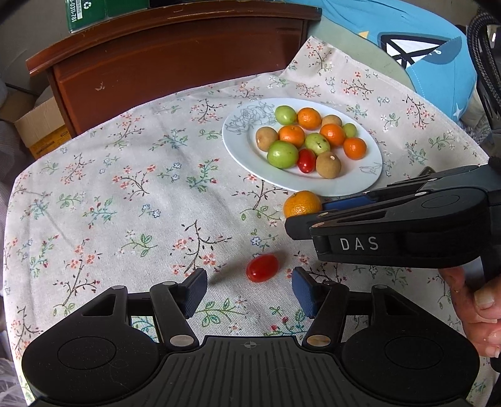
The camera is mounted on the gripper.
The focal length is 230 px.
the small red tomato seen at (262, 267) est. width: 0.027 metres
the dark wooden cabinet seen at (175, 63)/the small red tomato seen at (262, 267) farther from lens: the dark wooden cabinet
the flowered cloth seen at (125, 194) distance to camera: 0.222 metres
